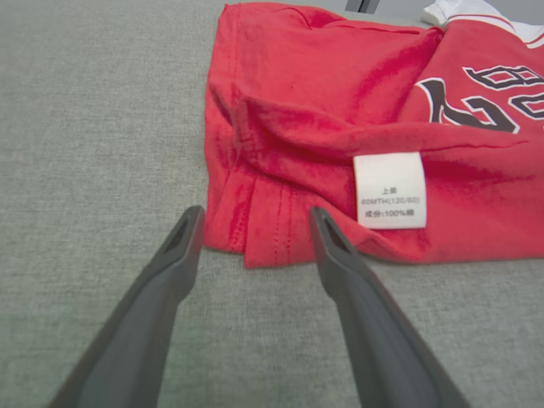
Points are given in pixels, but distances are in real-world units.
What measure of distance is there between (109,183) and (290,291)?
0.317 ft

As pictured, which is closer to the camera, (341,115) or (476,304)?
(476,304)

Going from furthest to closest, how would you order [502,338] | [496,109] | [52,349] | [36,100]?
[496,109]
[36,100]
[502,338]
[52,349]

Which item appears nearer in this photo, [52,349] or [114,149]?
[52,349]

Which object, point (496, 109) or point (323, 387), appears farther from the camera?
point (496, 109)

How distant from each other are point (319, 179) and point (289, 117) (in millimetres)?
31

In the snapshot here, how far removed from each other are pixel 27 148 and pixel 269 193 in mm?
124

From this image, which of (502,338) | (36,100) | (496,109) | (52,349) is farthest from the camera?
(496,109)

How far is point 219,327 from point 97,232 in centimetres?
6.6

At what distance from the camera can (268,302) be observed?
0.113 metres

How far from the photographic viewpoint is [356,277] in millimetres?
76

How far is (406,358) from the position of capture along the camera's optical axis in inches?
2.25

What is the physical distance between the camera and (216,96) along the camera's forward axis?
160 mm

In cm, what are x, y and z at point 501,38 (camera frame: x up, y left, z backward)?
(15.0, -20.9, -24.3)

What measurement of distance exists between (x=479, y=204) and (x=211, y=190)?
13.4 centimetres

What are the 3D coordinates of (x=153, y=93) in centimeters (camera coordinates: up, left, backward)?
(6.7, 7.1, -16.4)

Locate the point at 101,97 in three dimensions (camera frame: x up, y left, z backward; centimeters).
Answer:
(6.2, 10.0, -15.7)

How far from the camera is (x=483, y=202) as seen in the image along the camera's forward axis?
5.56 inches

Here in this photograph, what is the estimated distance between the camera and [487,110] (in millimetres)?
189

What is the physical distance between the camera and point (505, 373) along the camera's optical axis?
11.3 centimetres

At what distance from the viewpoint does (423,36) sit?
217 mm

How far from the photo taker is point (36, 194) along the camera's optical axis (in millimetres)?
122

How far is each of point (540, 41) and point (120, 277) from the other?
43.0cm
